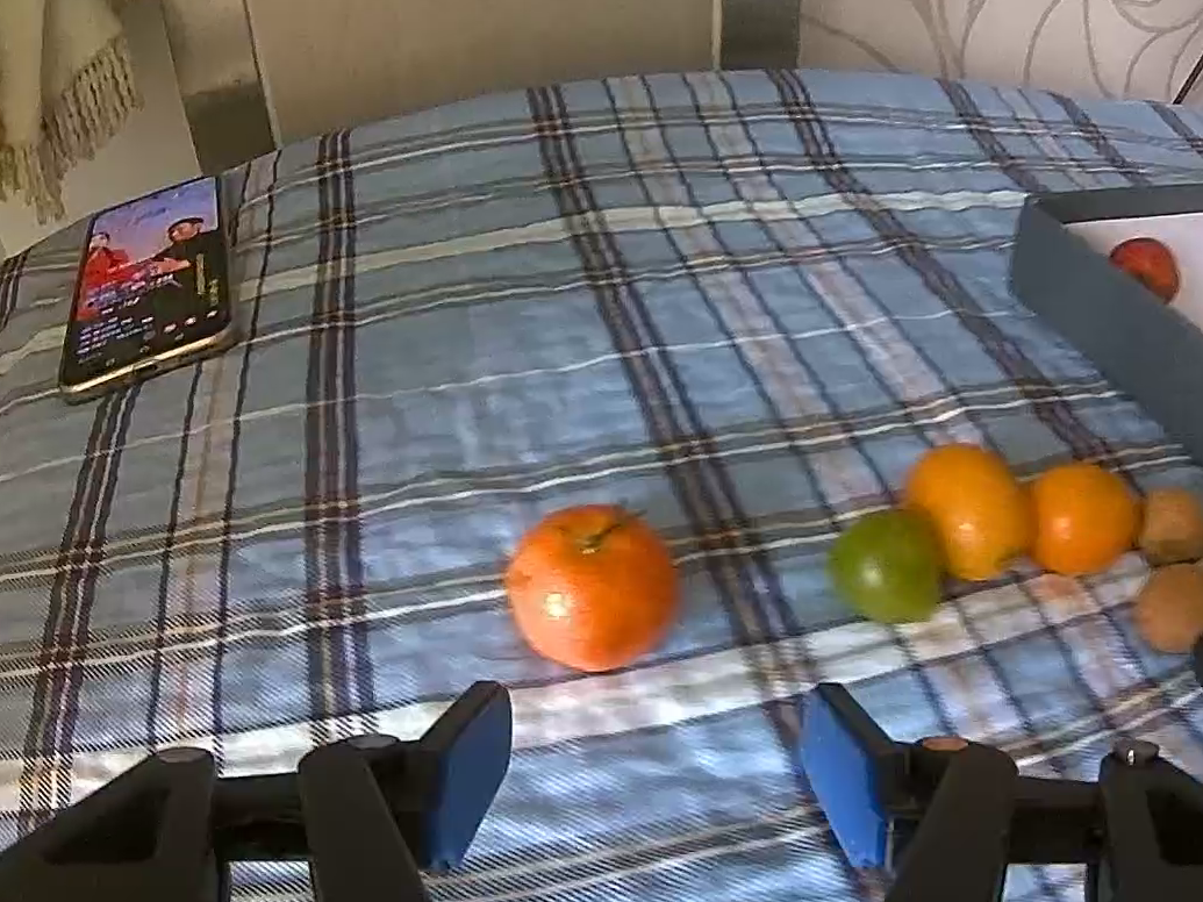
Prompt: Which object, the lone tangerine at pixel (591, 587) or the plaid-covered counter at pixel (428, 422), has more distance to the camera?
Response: The plaid-covered counter

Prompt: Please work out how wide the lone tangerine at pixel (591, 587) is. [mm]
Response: Roughly 39 mm

